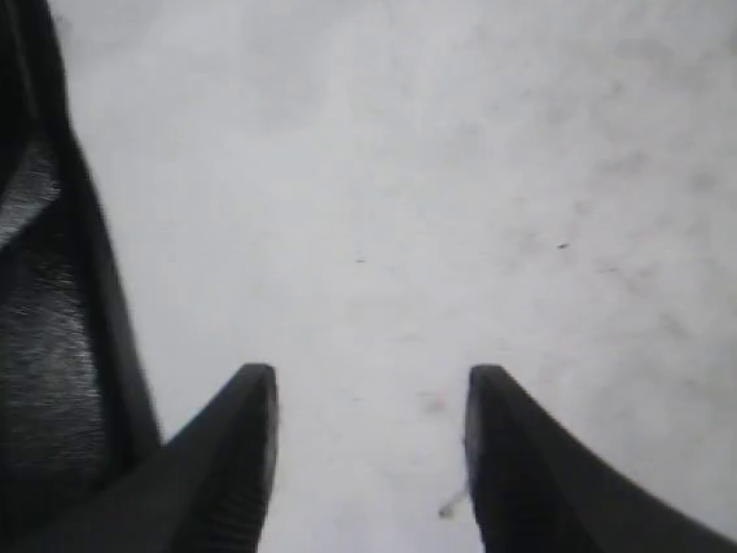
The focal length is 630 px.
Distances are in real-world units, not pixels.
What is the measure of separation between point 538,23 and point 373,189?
9.1cm

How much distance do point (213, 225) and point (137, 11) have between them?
122mm

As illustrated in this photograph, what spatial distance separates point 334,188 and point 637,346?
0.437 feet

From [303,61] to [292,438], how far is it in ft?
0.535

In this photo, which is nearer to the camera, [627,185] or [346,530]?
[627,185]

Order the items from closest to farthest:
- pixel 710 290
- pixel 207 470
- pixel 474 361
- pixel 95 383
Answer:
pixel 207 470 < pixel 710 290 < pixel 474 361 < pixel 95 383

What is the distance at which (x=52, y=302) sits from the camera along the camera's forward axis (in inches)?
12.23

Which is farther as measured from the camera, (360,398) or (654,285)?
(360,398)

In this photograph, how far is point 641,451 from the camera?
22.2 cm

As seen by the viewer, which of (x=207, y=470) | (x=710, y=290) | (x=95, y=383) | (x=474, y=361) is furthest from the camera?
(x=95, y=383)

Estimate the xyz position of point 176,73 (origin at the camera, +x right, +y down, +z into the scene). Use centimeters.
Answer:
(-9.3, -9.9, 30.4)

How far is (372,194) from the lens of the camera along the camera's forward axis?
0.859 ft

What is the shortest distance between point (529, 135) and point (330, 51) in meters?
0.096

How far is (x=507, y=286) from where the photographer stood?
0.240 m

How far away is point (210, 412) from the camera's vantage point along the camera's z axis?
0.096m

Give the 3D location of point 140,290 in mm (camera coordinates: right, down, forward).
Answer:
(-108, 6, 302)

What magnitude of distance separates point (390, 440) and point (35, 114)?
0.797ft

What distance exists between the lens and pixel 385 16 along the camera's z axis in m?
0.264

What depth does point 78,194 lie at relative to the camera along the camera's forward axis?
316 millimetres

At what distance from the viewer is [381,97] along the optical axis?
26.3cm

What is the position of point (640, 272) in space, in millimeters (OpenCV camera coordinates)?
(96, -1, 223)

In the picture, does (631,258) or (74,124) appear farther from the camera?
(74,124)

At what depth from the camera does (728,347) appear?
213 mm
